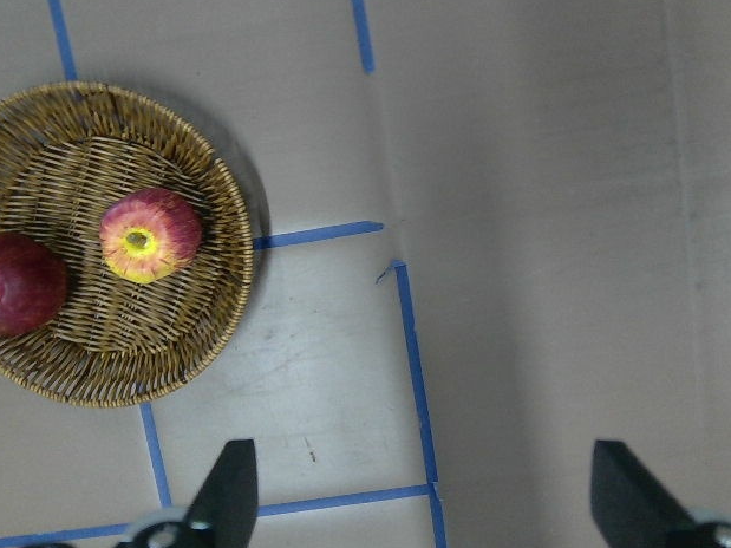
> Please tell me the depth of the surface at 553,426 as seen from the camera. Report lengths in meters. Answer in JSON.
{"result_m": 0.470}
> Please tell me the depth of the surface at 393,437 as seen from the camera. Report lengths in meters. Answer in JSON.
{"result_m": 0.472}
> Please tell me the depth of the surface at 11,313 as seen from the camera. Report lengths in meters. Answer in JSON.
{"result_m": 0.389}
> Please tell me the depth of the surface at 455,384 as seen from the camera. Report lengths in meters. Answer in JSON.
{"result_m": 0.466}
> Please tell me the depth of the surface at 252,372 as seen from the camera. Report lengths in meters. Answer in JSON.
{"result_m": 0.465}
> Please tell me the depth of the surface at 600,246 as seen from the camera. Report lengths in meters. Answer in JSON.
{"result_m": 0.450}
